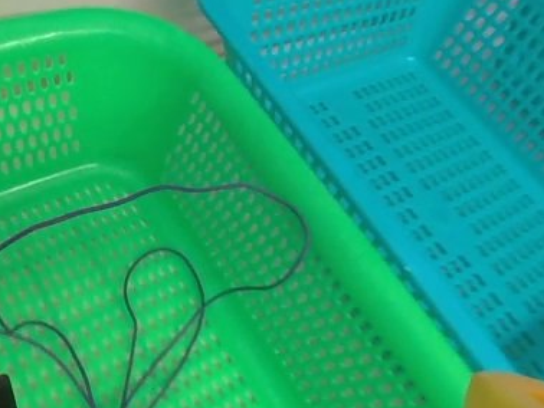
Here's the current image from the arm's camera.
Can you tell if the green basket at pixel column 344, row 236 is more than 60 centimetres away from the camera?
No.
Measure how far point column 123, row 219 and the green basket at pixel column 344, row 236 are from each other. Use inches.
5.6 inches.
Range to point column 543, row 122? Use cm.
43.1 centimetres.
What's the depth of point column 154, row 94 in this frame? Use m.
0.307 metres.
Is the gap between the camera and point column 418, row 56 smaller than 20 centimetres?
No.
